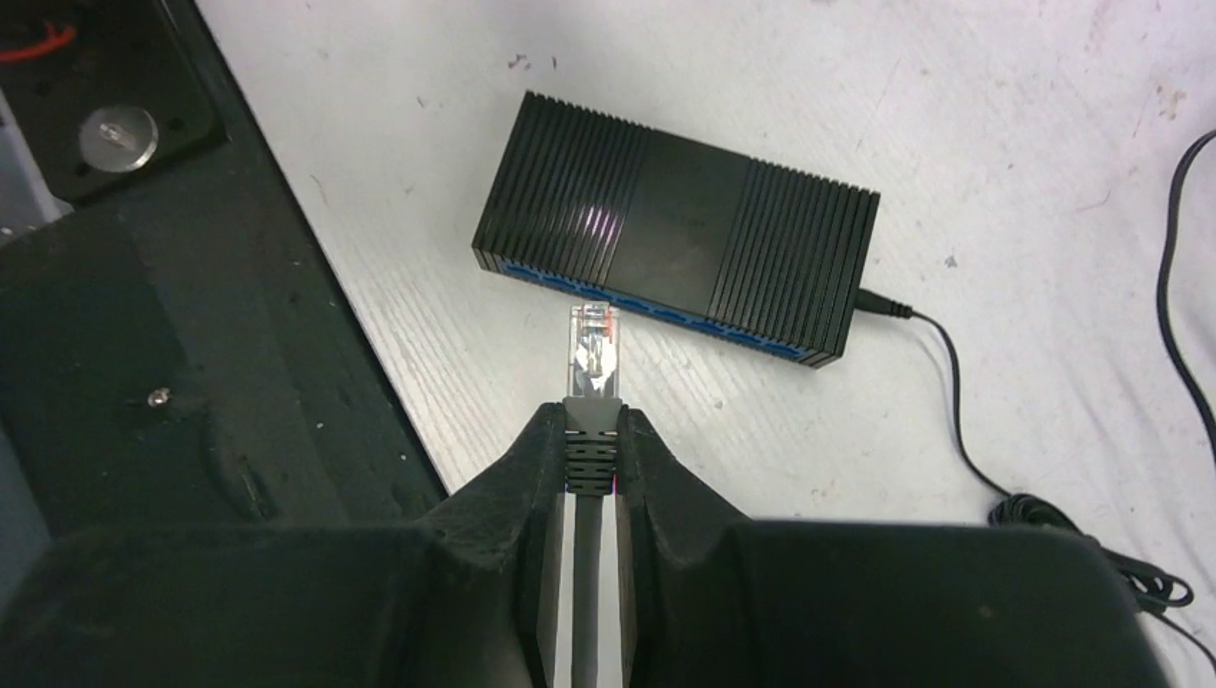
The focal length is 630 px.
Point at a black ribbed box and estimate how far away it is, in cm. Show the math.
Location: (640, 218)
Edges: (496, 178), (858, 283)
Apparent span = √((858 − 496)² + (283 − 178)²) = 377 px
Physical span ≈ 13.8 cm
Depth = focal length × physical span ÷ apparent span = 630 × 13.8 ÷ 377 = 23.1 cm
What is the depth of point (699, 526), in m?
0.08
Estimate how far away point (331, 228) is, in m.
0.25
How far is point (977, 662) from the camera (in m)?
0.03
